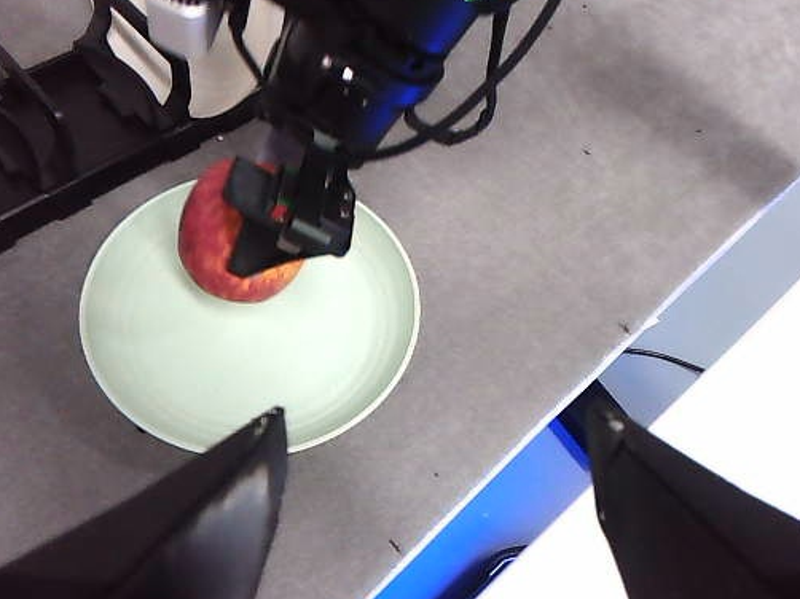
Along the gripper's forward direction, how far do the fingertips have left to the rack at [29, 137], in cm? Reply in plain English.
The forward offset of the rack at [29, 137] from the gripper's fingertips along the approach axis is 36.1 cm.
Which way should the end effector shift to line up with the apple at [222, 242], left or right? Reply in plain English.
To reach the apple at [222, 242], the hand has to go left.
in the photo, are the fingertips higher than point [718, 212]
No.
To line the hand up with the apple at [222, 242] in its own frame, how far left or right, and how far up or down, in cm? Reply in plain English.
To center the apple at [222, 242] on the tool axis, the gripper moves 12.2 cm to the left and 5.0 cm down.
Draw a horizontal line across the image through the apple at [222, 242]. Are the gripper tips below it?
Yes.
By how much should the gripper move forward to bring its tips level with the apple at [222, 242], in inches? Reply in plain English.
The along-axis distance from the fingertips to the apple at [222, 242] works out to 10.8 in.
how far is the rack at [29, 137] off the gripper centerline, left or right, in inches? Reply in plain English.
The left/right gap between the gripper fingers and the rack at [29, 137] measures 10.5 in to the left.
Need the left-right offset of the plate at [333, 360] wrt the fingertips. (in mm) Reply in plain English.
The lateral move that lines the hand up with the plate at [333, 360] is 65 mm to the left.
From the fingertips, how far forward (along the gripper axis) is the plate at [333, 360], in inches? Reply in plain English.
Along the tool axis, the plate at [333, 360] sits beyond the tool tip by 11.4 in.
